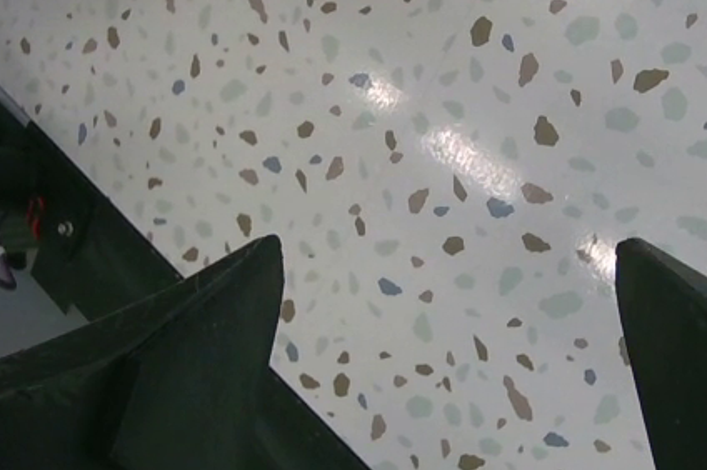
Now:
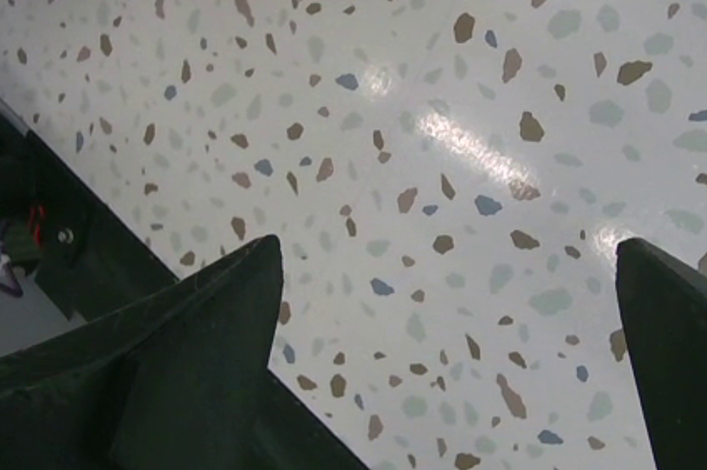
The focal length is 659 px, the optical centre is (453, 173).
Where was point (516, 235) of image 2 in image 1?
[527, 238]
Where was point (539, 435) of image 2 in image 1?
[545, 438]
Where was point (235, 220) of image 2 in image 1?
[241, 217]
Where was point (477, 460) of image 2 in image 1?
[481, 462]
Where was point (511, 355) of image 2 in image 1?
[518, 357]
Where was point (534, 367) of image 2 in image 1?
[541, 369]
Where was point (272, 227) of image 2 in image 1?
[278, 225]
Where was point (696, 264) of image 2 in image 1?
[706, 270]
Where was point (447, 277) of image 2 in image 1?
[456, 278]
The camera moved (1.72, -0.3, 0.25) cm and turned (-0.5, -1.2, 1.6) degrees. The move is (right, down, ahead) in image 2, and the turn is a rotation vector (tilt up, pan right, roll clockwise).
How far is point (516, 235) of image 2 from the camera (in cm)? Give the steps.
Match in image 1: (527, 238)
Lens distortion: small
With the camera's turn undone = (527, 238) rotated by (0.5, 1.2, -1.6) degrees = (543, 230)
Parallax in x = 543 - 516 = 27 px
Pixels from centre = 543 - 453 = 90 px
Depth = (focal length * move right - pixels from centre * move ahead) / parallax = (659 * 1.72 - 90 * 0.25) / 27 = (1133.48 - 22.5) / 27 = 1110.98 / 27 = 41.1 cm
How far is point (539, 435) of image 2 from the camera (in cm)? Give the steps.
Match in image 1: (545, 438)
Lens distortion: small
With the camera's turn undone = (545, 438) rotated by (0.5, 1.2, -1.6) degrees = (566, 429)
Parallax in x = 566 - 539 = 27 px
Pixels from centre = 566 - 453 = 113 px
Depth = (focal length * move right - pixels from centre * move ahead) / parallax = (659 * 1.72 - 113 * 0.25) / 27 = (1133.48 - 28.25) / 27 = 1105.23 / 27 = 40.9 cm
